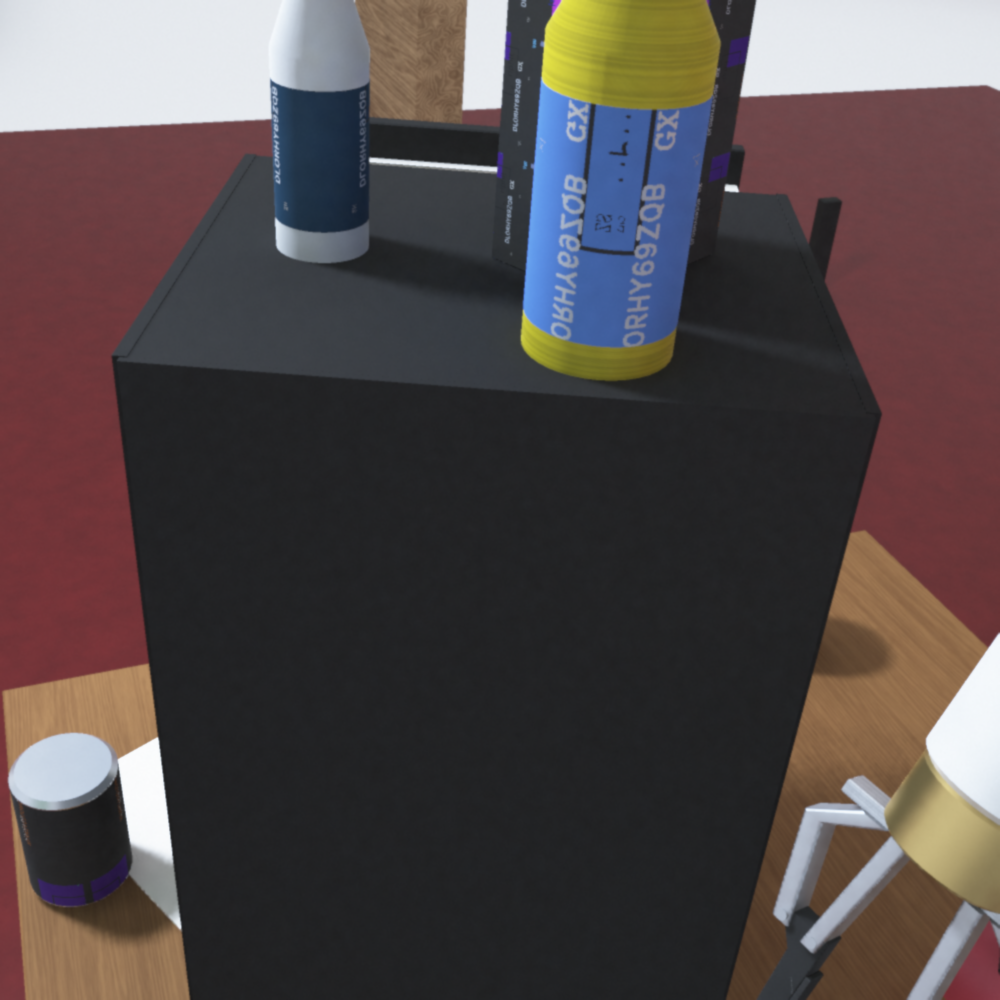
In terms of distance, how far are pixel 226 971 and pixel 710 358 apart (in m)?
0.446

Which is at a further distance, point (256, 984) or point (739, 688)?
point (256, 984)

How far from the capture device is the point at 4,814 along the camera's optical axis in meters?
2.017

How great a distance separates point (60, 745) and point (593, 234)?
0.616 m

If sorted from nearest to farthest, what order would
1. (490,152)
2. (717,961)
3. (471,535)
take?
(471,535) → (717,961) → (490,152)

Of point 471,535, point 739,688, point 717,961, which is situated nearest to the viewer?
point 471,535

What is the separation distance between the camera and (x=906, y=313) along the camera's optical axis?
3.898 m

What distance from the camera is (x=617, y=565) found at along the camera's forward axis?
54.0cm

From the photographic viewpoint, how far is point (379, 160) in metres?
0.810

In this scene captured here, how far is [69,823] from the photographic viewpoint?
0.863 metres

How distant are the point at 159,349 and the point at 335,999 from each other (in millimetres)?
411

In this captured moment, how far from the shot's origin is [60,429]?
301.1 cm

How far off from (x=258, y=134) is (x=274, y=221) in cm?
459.8

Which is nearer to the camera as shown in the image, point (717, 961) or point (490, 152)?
point (717, 961)

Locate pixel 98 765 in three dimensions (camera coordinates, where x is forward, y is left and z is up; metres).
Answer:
(0.884, 0.285, -0.188)

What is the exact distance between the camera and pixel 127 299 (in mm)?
3631

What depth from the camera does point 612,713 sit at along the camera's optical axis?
23.15 inches

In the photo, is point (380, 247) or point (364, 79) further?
point (380, 247)

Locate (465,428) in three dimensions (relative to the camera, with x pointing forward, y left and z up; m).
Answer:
(0.506, 0.014, 0.029)

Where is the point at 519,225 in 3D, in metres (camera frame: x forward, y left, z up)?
(0.585, -0.009, 0.129)

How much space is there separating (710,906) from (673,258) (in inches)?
14.05

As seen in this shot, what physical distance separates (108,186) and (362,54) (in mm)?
4147

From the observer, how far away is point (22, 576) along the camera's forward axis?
253.1cm
